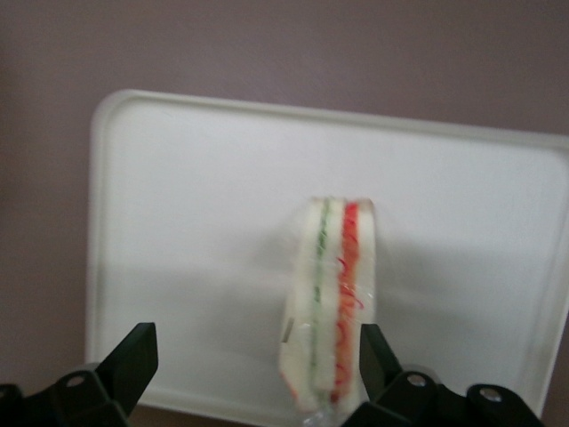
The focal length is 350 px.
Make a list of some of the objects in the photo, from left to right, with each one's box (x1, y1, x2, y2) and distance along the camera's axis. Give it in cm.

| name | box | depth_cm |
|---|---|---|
| white plastic tray | [87, 91, 569, 425] | 28.5 |
| wrapped sandwich | [279, 197, 375, 413] | 22.7 |

